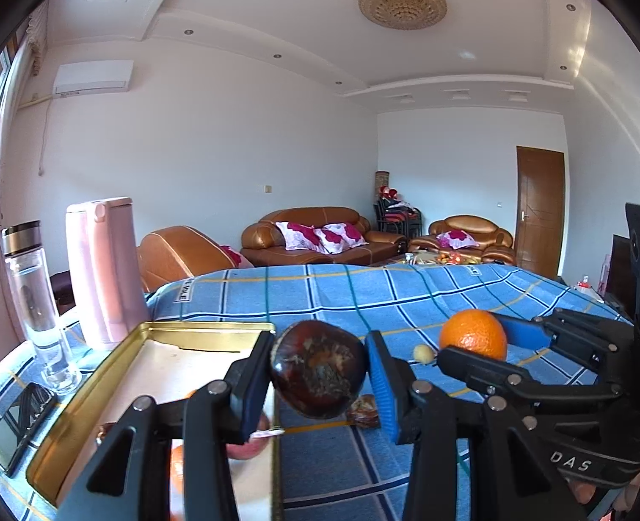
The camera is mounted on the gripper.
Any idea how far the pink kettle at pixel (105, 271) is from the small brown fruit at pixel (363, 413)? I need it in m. 0.331
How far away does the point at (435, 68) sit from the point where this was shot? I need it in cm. 256.1
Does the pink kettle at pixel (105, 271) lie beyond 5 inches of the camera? yep
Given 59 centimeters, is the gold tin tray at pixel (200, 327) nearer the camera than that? yep
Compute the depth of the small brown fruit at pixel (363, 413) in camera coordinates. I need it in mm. 201
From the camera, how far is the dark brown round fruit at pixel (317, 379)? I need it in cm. 9.0
